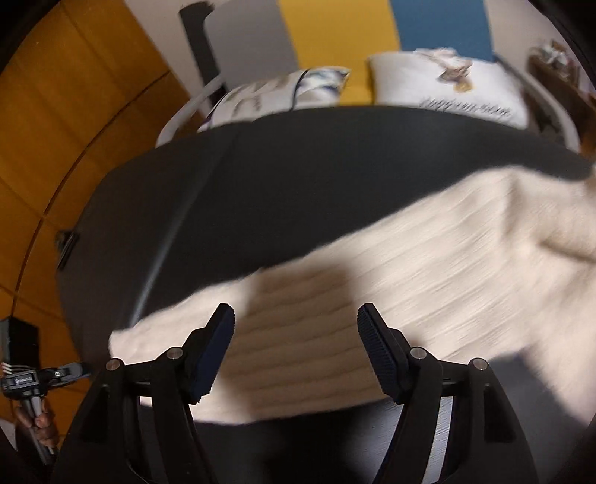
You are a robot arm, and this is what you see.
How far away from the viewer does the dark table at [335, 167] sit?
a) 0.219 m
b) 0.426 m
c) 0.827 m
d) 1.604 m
a

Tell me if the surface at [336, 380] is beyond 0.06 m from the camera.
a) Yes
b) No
a

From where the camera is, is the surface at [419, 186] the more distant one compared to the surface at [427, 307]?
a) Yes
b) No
a

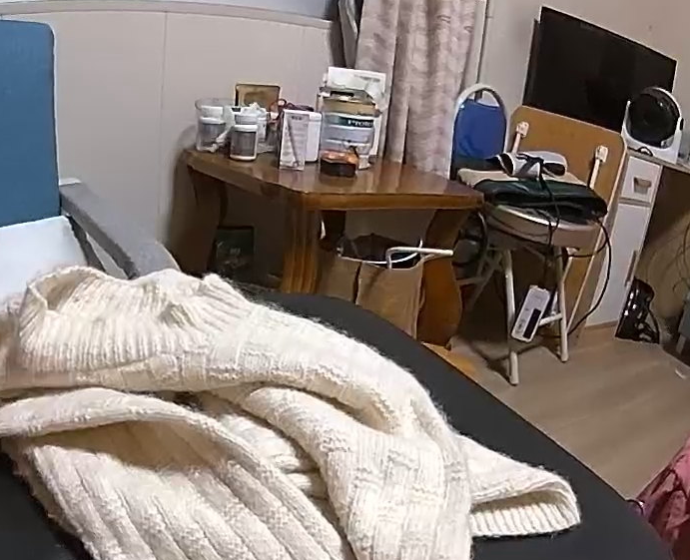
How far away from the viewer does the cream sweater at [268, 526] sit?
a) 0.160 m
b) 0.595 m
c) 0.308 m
c

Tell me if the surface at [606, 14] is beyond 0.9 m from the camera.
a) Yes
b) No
a

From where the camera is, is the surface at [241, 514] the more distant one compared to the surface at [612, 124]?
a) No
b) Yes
a

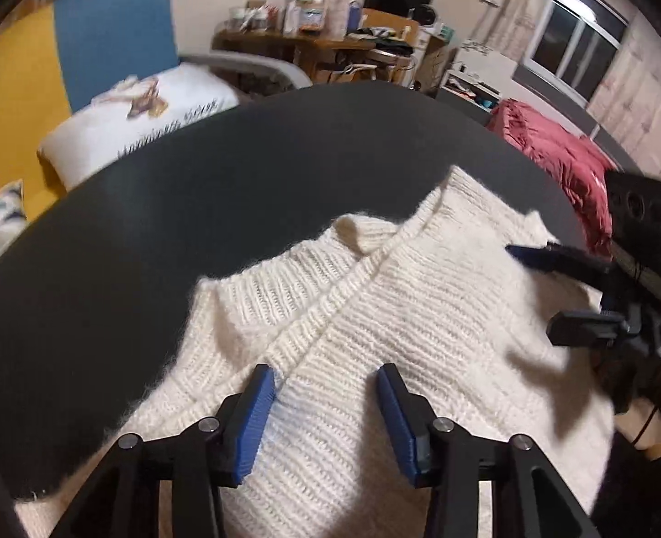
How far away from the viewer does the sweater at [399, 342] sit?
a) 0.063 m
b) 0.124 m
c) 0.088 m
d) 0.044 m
b

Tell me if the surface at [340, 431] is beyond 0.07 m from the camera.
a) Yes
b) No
a

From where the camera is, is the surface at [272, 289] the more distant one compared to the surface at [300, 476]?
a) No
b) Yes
b

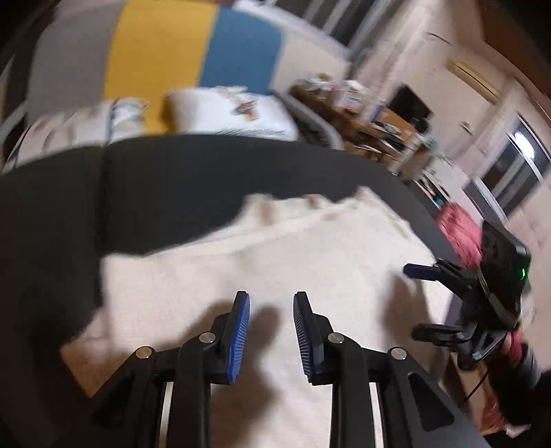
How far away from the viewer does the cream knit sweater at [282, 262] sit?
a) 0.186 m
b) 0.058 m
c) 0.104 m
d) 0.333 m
a

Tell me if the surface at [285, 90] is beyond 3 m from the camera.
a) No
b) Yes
a

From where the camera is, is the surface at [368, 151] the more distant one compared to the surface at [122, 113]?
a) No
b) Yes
b

